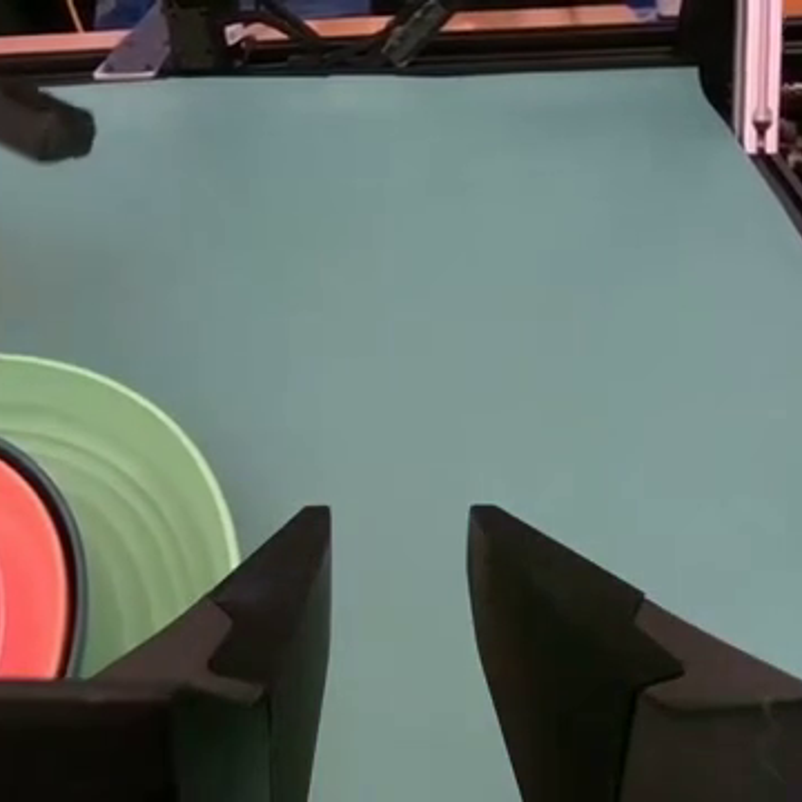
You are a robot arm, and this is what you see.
is it lined up with the light green plate near x=134, y=482 within 5 centimetres or not
1) Yes
2) No

2

How far forward must the end effector still travel before its fingertips draw level with the light green plate near x=134, y=482?
1) 45.5 centimetres
2) 13.6 centimetres
3) 24.9 centimetres

2

